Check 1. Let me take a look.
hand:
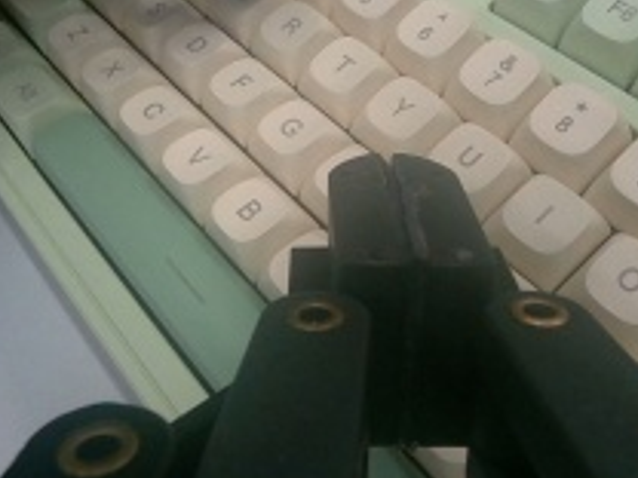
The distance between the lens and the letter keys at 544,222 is 12.0 cm.
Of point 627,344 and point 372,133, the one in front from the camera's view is point 627,344.
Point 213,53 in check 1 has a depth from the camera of 15.7 cm.
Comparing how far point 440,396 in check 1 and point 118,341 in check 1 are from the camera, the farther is point 118,341 in check 1.
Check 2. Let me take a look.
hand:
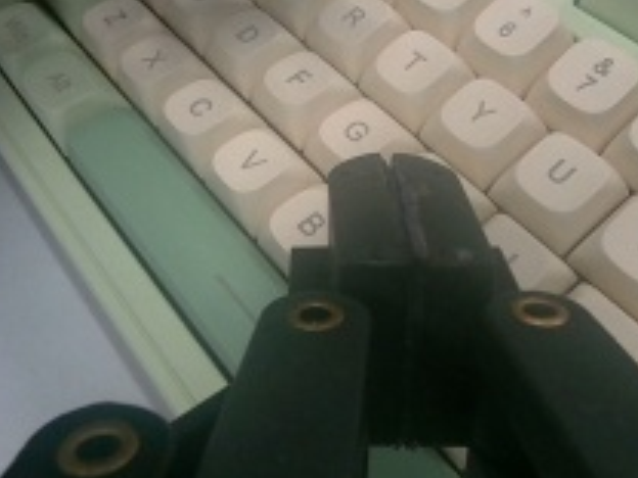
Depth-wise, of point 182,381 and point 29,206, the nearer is point 182,381.
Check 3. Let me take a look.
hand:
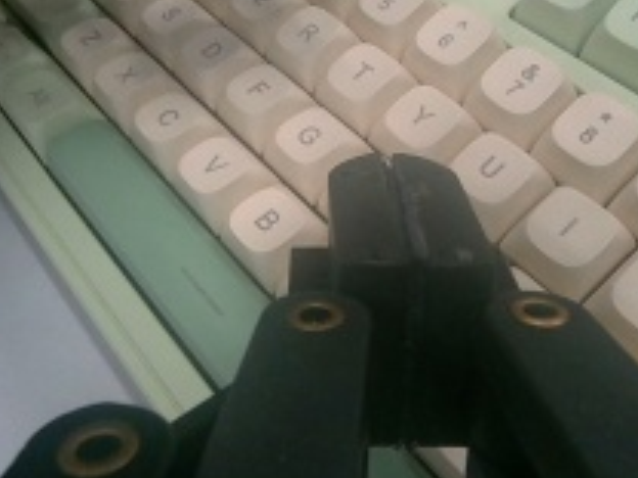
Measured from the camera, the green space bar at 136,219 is 14.0 cm away.
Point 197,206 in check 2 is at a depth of 12.8 cm.
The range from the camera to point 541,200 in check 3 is 12.5 cm.
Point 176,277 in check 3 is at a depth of 13.1 cm.
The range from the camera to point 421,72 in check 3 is 14.5 cm.
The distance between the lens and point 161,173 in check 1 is 14.5 cm.
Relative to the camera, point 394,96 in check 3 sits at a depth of 14.2 cm.
